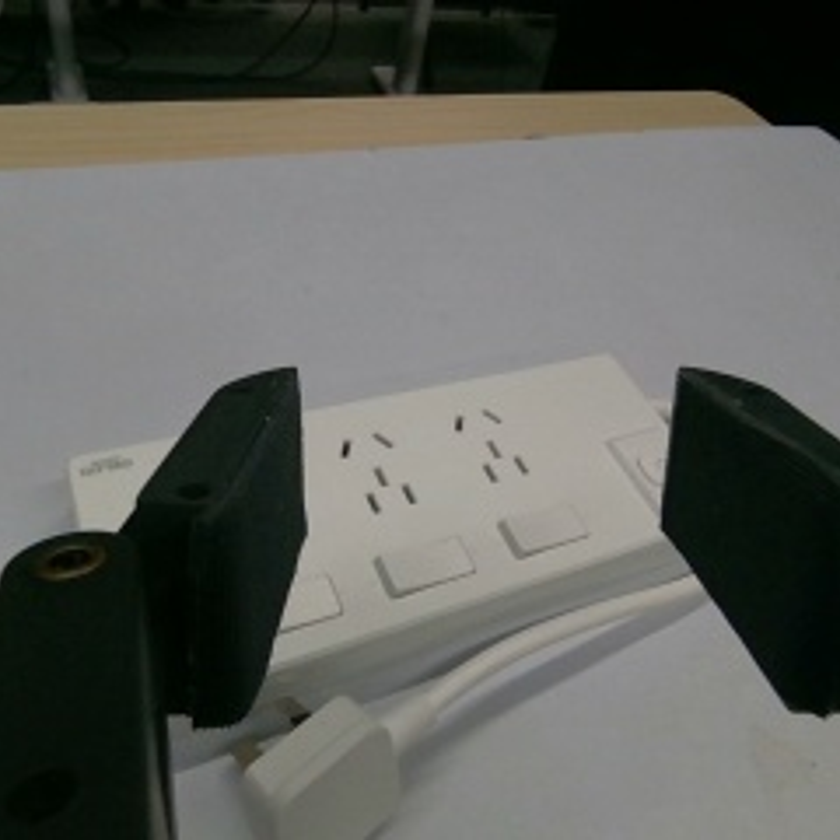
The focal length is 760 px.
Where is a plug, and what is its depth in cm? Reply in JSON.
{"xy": [323, 782], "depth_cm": 17.9}
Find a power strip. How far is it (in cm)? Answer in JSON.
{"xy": [481, 481], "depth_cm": 26.0}
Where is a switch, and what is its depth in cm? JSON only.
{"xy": [544, 530], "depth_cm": 24.9}
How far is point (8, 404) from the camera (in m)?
0.27
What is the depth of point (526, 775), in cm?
22.2
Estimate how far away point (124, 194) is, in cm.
36.7
